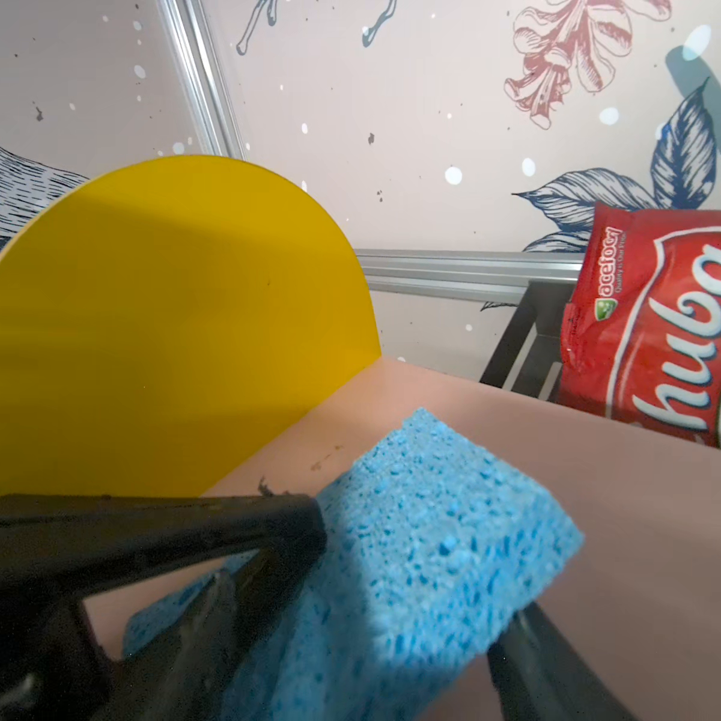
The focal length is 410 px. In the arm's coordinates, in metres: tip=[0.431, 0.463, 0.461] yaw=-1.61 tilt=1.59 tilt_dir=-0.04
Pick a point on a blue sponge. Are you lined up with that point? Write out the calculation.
Blue sponge: pixel (455, 539)
Where the gripper would land if lowered vertically: (360, 591)
Offset right in the picture: about 0.023 m
Offset up in the picture: about 0.003 m
Picture right, in the arm's axes = (cos(yaw), sin(yaw)) = (cos(-1.61), sin(-1.61)) = (-0.039, -0.999)
Picture up, in the arm's axes = (-sin(yaw), cos(yaw)) = (0.999, -0.039)
Move = offset right * picture right + offset up * picture up = 0.023 * (-0.039, -0.999) + 0.003 * (0.999, -0.039) = (0.002, -0.023) m
Target = tip + move = (0.431, 0.463) + (0.002, -0.023) = (0.433, 0.440) m
Distance to move = sqrt(0.002^2 + (-0.023)^2) = 0.023 m
Lined up (within 0.02 m)? 0.023 >= 0.02, so no
